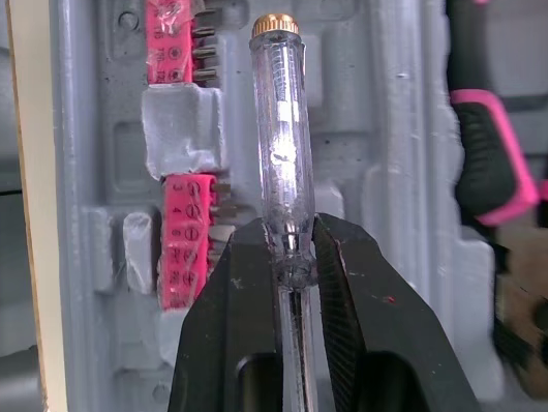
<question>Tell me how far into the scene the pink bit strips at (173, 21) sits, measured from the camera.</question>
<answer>13.5 centimeters.</answer>
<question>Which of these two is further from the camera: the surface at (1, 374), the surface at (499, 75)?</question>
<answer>The surface at (1, 374).</answer>
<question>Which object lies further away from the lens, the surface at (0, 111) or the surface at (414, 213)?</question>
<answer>The surface at (0, 111).</answer>
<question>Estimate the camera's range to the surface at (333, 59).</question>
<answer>13.6 centimeters.</answer>
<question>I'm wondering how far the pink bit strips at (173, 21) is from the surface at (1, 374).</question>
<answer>30.2 centimeters.</answer>
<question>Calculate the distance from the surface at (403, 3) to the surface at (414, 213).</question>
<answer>6.5 centimeters.</answer>
